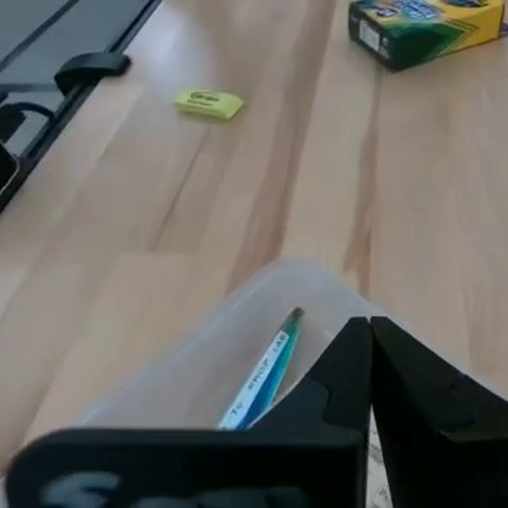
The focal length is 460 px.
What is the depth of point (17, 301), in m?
0.238
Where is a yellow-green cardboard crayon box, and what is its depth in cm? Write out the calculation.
Location: (412, 30)
Edge pixels: (350, 35), (501, 35)
Size in pixels = 501 - 350 = 151 px
True size ~ 11.9 cm
Distance = focal length * true size / size in pixels = 460 * 11.9 / 151 = 36.3 cm
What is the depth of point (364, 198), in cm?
26.3
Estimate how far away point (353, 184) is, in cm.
27.2
